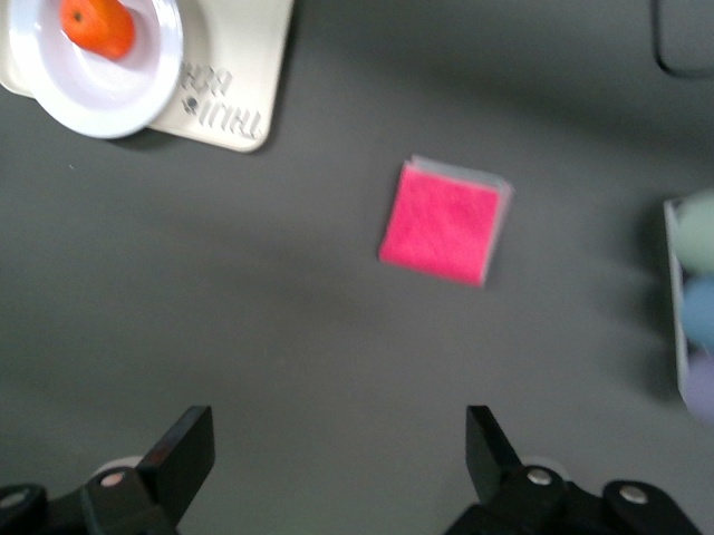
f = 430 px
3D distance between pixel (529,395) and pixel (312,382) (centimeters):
27.2
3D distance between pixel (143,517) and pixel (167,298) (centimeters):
54.4
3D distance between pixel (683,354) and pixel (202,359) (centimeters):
58.2
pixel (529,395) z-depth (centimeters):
52.2
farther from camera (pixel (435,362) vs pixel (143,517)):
pixel (435,362)
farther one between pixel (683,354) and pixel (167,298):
pixel (167,298)
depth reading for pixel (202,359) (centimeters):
59.2
